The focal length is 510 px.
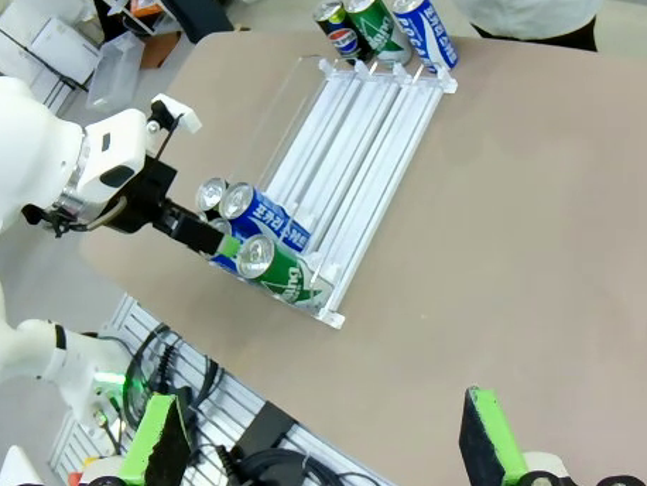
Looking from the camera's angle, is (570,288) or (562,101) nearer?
(570,288)

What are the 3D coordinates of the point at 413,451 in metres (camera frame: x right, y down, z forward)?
(0.097, 0.227, 0.524)

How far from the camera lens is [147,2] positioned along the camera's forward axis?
308.2 centimetres

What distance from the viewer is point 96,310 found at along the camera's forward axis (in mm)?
2550

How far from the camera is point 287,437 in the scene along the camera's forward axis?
2.540 feet

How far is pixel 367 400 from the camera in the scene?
577 mm

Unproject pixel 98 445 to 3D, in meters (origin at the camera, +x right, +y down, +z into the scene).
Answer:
(-0.479, 0.428, 0.963)

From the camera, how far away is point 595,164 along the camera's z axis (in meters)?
0.538

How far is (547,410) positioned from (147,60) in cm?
360.3

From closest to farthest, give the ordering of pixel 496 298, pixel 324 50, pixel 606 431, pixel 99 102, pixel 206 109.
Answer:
pixel 606 431
pixel 496 298
pixel 324 50
pixel 206 109
pixel 99 102

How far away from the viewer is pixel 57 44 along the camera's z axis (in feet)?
11.725

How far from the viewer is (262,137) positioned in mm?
865

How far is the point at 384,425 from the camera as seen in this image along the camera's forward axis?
553 millimetres

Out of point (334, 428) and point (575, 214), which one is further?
point (334, 428)

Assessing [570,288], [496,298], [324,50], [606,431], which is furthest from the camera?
[324,50]

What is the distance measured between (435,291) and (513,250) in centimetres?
10.2

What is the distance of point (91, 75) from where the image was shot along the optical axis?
3.888 meters

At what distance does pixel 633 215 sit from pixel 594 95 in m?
0.174

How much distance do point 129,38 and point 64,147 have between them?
3.490 metres

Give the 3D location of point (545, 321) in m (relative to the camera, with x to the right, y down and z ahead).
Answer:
(0.234, 0.083, 0.505)

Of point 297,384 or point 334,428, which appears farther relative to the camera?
point 297,384

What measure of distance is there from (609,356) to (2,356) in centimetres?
88.6

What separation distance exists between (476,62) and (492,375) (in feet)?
1.429
